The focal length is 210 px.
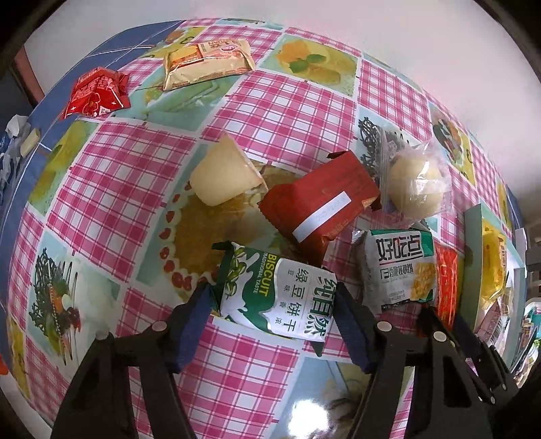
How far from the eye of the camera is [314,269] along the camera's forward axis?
0.362 ft

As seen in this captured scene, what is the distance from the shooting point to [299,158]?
0.157m

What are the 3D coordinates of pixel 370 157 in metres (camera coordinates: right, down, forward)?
(0.094, -0.069, 0.170)

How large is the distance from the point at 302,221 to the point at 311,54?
250 millimetres

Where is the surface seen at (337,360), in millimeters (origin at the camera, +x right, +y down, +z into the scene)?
(48, 91, 120)

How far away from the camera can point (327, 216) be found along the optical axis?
0.393ft

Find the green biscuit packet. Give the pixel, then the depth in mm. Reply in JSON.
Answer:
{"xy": [271, 297], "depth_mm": 102}

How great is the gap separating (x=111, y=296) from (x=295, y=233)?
5.33 inches

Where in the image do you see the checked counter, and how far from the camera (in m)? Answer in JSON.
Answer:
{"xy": [271, 108], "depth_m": 0.169}

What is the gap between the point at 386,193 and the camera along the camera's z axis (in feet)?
0.477

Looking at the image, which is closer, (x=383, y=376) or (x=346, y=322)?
(x=383, y=376)

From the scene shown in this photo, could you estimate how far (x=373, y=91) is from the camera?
0.200m

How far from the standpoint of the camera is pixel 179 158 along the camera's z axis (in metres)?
0.144

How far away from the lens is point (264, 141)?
157 millimetres

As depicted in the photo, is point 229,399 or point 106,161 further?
point 106,161

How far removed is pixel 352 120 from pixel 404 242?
0.136 metres

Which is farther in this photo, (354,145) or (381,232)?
(354,145)

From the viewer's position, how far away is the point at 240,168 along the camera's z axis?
110 mm

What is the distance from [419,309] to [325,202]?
130 millimetres
